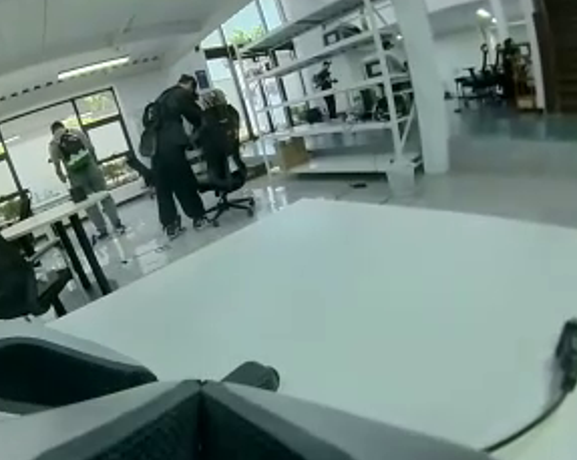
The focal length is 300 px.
what is distance of point (324, 288) to the camera
Answer in feet.

1.0

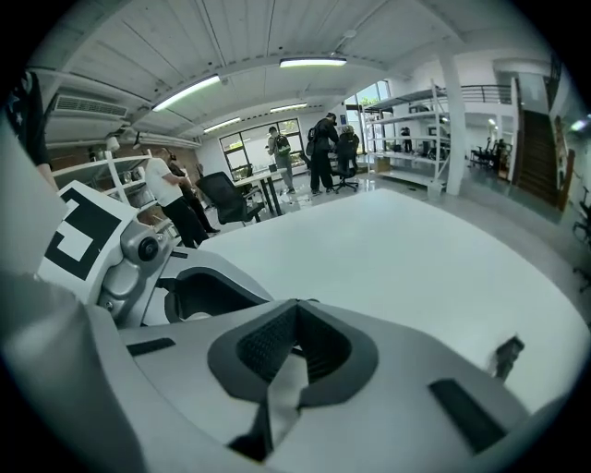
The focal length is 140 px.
what is distance of point (367, 309) to the camera
Answer in feet.

0.4

